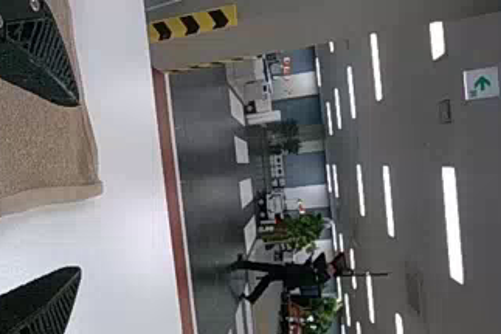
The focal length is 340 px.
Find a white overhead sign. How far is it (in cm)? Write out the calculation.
Position in the image: (495, 73)
Edge pixels: (480, 69), (483, 98)
Span in the image = √((483 − 480)² + (98 − 69)²) = 29 px
True span ≈ 22.5 cm
Depth = focal length × true span ÷ span in the image = 340 × 22.5 ÷ 29 = 263.8 cm
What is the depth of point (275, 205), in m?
9.434
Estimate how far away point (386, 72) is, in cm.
542.1
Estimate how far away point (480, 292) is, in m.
3.234
